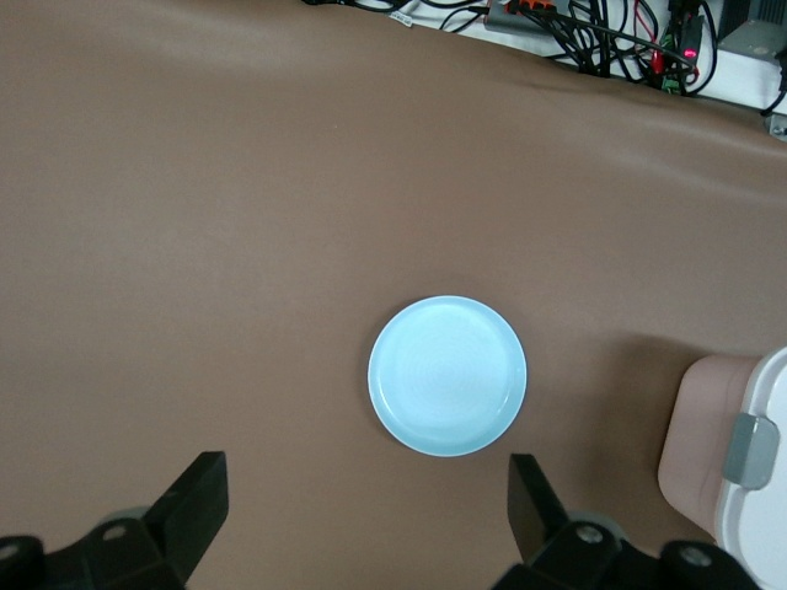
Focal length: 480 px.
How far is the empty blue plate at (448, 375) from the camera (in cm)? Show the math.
Actual size ≈ 18.6 cm
Edges: (447, 295), (447, 456)
Size in the image = 456 − 295 = 161 px
Distance = focal length × actual size ÷ size in the image = 480 × 18.6 ÷ 161 = 55.5 cm
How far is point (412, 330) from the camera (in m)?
0.564
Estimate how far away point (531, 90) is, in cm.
59.5
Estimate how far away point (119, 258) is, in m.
0.545
